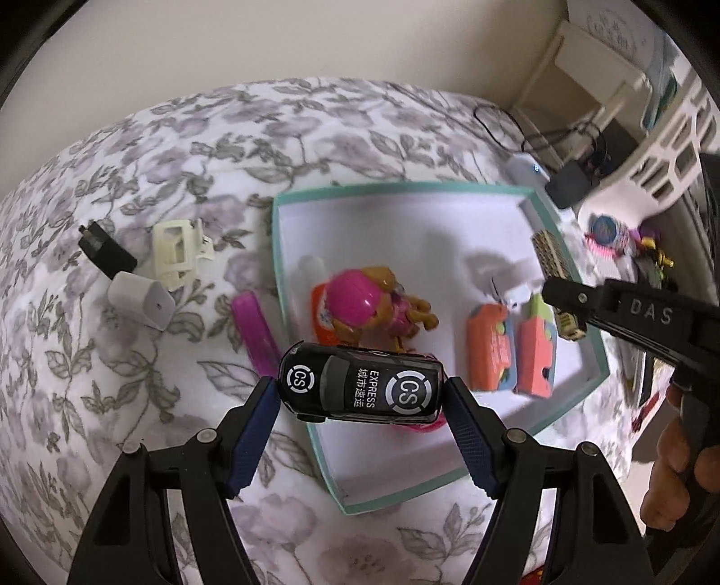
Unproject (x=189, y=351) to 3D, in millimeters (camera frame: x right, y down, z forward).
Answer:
(-128, 32, 178)

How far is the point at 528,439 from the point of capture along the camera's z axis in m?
0.069

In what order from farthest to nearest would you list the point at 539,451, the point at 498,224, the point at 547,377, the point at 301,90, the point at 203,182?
the point at 301,90 > the point at 498,224 > the point at 203,182 > the point at 547,377 > the point at 539,451

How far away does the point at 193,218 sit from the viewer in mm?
214

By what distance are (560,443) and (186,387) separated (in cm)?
33.4

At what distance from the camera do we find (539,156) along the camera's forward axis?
1.212ft

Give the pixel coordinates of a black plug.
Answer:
(105,250)

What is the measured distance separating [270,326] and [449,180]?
0.245 meters

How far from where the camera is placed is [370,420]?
10.5 cm

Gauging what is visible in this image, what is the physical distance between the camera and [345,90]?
317 millimetres

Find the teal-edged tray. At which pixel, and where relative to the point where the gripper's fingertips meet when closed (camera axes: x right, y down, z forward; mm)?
(593,355), offset (258, 16, 88)

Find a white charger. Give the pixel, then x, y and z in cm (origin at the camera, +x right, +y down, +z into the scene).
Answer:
(141, 301), at (-14.6, -0.5, 14.4)

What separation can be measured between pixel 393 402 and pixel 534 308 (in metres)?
0.197

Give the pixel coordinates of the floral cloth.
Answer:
(134, 179)

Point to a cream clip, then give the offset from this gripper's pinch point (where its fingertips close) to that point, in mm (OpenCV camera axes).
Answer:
(173,251), offset (-143, -79, 45)

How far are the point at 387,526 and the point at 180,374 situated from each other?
19.1 cm

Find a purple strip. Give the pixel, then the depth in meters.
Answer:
(254, 333), 0.184 meters

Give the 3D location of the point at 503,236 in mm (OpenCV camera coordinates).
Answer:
(154, -78, 260)

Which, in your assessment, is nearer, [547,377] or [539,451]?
[539,451]

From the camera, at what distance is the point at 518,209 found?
0.281 meters

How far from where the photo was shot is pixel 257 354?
18.1cm

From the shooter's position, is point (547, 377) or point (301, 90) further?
point (301, 90)

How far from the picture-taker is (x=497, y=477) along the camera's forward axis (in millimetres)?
60
